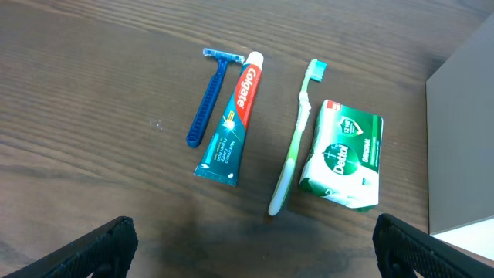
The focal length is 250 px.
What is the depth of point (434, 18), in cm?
37.1
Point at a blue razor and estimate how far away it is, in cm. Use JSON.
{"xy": [225, 57], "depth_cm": 27.1}
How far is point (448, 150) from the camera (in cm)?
21.0
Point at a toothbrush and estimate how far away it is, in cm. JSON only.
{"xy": [316, 68], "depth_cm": 27.7}
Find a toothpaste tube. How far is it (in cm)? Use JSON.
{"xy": [218, 167], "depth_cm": 20.3}
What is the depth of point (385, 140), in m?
0.24
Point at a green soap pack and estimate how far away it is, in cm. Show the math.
Pixel: (340, 173)
Opposite edges: (312, 146), (378, 165)
Apparent size = sqrt((378 - 312)**2 + (165 - 146)**2) = 69 px
Actual size ~ 5.2 cm
Distance = focal length * actual size / apparent size = 250 * 5.2 / 69 = 18.8 cm
